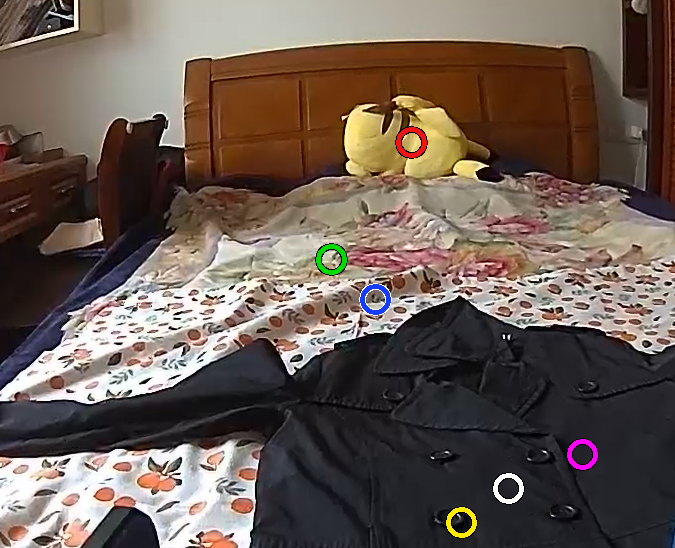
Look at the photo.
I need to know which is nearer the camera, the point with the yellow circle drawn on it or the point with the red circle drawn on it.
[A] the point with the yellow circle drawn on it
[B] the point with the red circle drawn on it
[A] the point with the yellow circle drawn on it
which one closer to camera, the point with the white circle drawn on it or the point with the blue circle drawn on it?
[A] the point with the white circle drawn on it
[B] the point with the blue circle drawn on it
[A] the point with the white circle drawn on it
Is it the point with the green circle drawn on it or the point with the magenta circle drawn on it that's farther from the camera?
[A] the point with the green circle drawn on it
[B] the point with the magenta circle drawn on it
[A] the point with the green circle drawn on it
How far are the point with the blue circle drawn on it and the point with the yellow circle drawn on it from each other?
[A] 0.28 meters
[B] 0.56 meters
[B] 0.56 meters
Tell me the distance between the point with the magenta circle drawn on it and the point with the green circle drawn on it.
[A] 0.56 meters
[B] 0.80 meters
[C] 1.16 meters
[B] 0.80 meters
